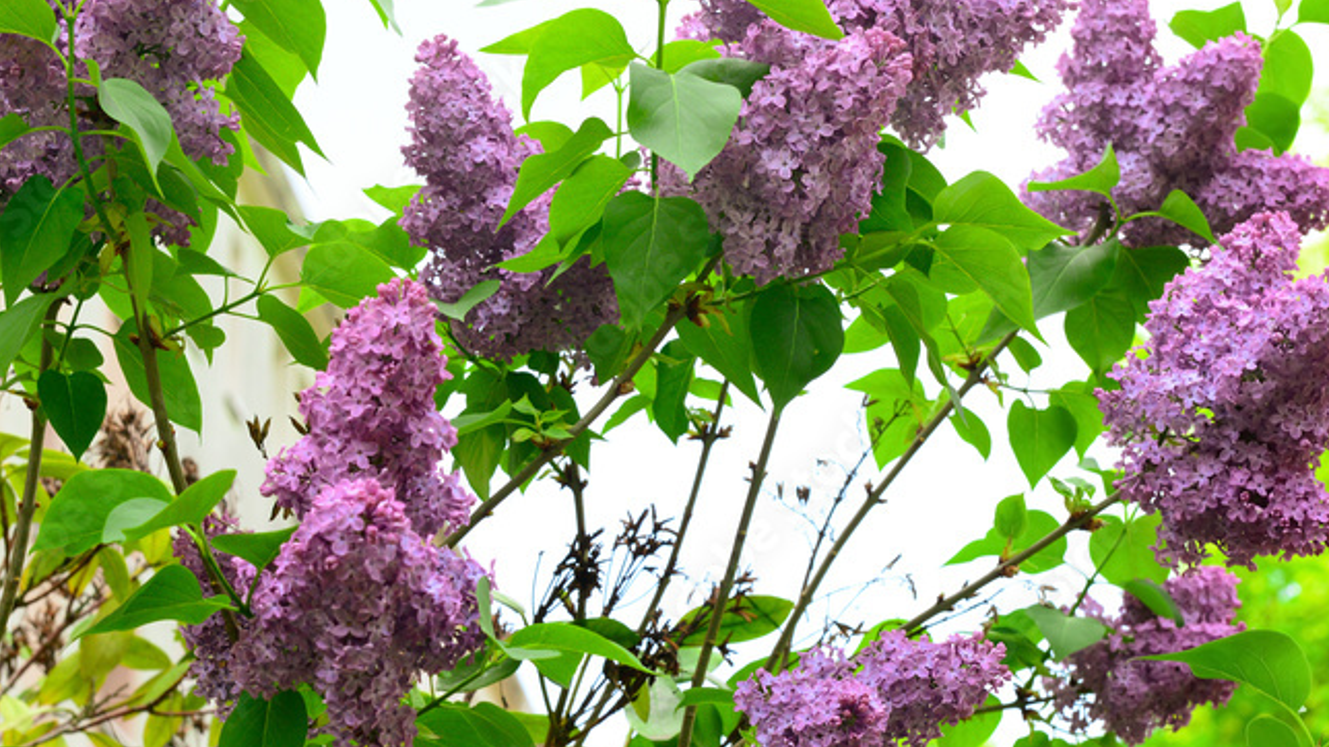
How far from the camera would you say the green leaf at [1253, 663] is, in cm? Roughly is fine. Don't use digits. Answer: ninety-eight centimetres
